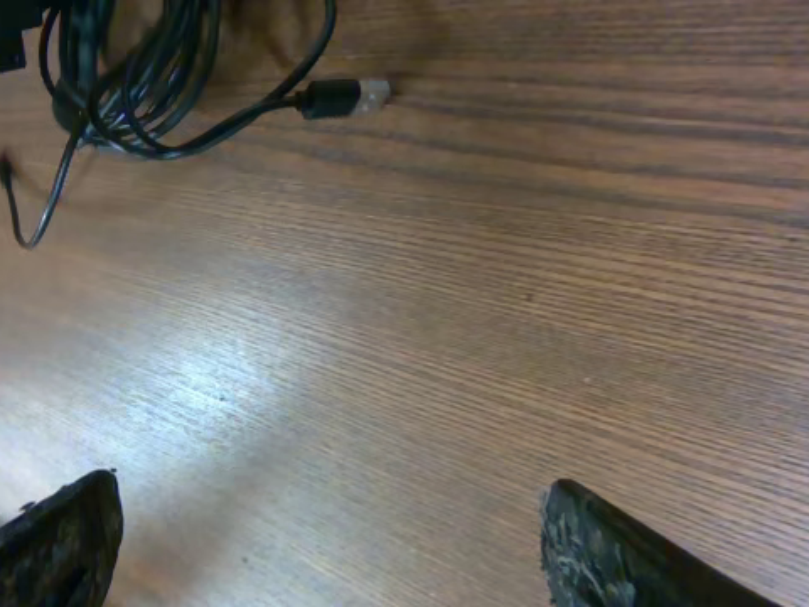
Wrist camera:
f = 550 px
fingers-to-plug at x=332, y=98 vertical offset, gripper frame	Up 5.7 centimetres.
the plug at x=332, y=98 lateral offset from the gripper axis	Left 0.2 centimetres.
